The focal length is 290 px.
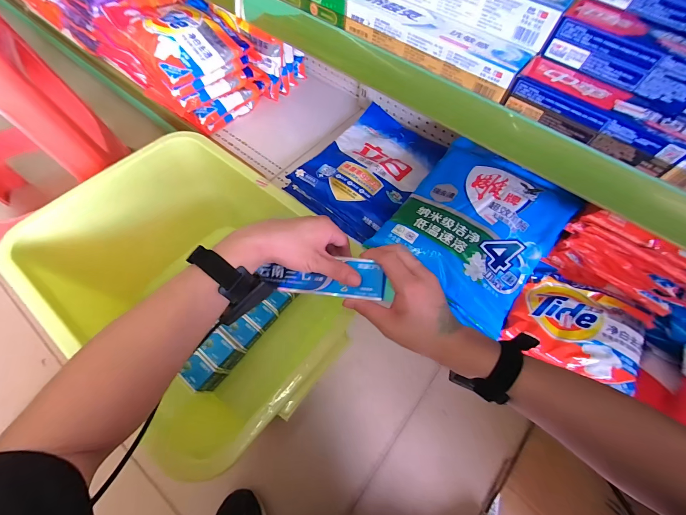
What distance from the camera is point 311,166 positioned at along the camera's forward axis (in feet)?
2.056

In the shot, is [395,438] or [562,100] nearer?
[562,100]

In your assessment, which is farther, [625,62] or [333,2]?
[333,2]

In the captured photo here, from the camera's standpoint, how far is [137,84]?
31.75 inches

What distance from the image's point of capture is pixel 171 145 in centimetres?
54.4

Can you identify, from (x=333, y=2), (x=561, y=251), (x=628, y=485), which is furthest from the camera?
(x=561, y=251)

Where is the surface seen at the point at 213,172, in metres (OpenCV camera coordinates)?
(-0.271, -0.177, 0.603)

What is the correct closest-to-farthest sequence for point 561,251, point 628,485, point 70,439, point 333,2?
point 70,439 → point 628,485 → point 333,2 → point 561,251

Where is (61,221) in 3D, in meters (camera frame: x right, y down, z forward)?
(-0.458, -0.058, 0.471)

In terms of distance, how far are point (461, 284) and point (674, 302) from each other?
32.1 cm

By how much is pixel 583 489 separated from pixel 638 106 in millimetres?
633

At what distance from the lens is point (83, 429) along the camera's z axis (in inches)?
8.74

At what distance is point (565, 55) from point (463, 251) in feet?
0.909

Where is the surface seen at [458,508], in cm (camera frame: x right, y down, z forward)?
(21.3, 46.1, 53.3)

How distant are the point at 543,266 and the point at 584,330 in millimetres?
118

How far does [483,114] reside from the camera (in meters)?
0.812

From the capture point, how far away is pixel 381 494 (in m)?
0.533

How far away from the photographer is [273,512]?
52.1 centimetres

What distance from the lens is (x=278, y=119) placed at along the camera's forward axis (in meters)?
0.831

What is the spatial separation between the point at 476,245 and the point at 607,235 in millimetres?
234

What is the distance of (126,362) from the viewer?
0.797 feet

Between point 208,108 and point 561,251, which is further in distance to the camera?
point 208,108

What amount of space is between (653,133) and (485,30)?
18.6 cm
